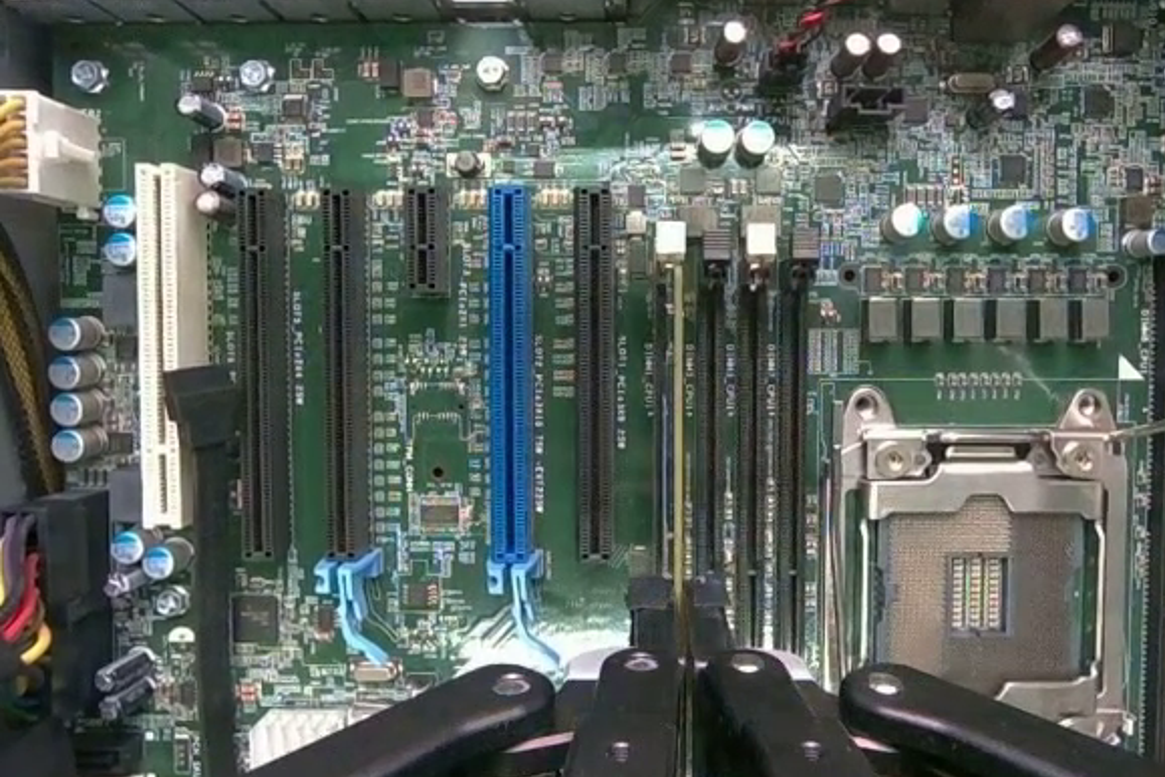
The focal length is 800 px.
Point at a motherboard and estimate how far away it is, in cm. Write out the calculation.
Location: (574, 311)
Opposite edges: (102, 418), (1153, 363)
Size in pixels = √((1153 − 102)² + (418 − 363)²) = 1052 px
True size ≈ 26.4 cm
Depth = focal length × true size ÷ size in pixels = 800 × 26.4 ÷ 1052 = 20.1 cm
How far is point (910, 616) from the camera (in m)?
0.20
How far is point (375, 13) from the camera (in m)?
0.19
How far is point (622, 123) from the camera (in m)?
0.20
